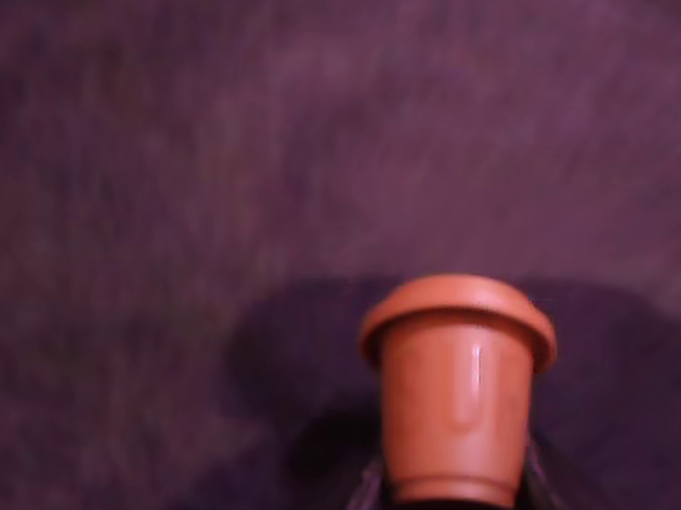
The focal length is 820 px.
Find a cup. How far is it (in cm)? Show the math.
Pixel: (457, 345)
Opposite edges: (449, 501), (461, 275)
Size in pixels = sqrt((461 - 449)^2 + (501 - 275)^2) = 226 px
True size: about 3.2 cm
Distance from the camera = focal length * true size / size in pixels = 820 * 3.2 / 226 = 11.6 cm
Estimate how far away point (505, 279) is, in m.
0.168
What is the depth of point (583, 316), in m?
0.165
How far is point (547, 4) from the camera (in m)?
0.230
